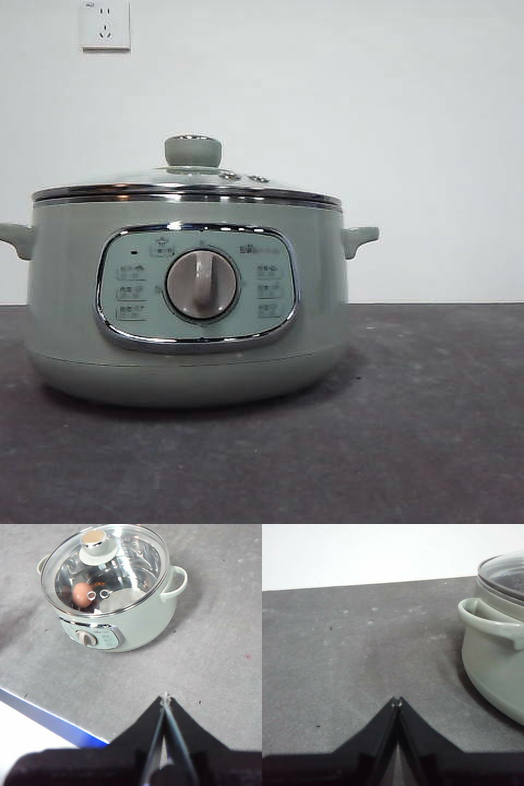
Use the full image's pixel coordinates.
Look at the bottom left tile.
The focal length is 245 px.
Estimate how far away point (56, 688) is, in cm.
49.3
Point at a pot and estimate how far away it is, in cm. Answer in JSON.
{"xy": [136, 617], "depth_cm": 41.9}
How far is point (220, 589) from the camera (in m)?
0.56
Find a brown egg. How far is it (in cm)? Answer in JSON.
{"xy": [82, 594], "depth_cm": 48.7}
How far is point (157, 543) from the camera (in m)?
0.47
